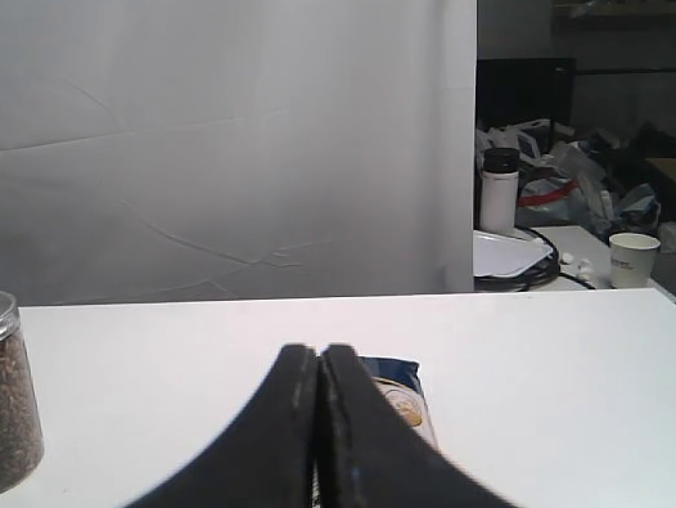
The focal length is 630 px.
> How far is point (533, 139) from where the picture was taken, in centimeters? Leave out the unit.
331.8
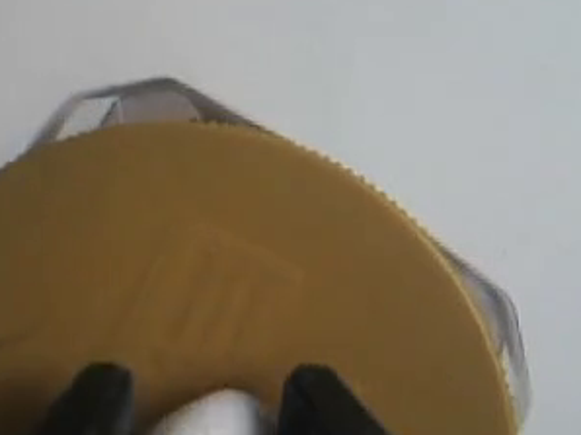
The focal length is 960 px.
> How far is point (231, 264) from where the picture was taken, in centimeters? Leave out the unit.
13.0
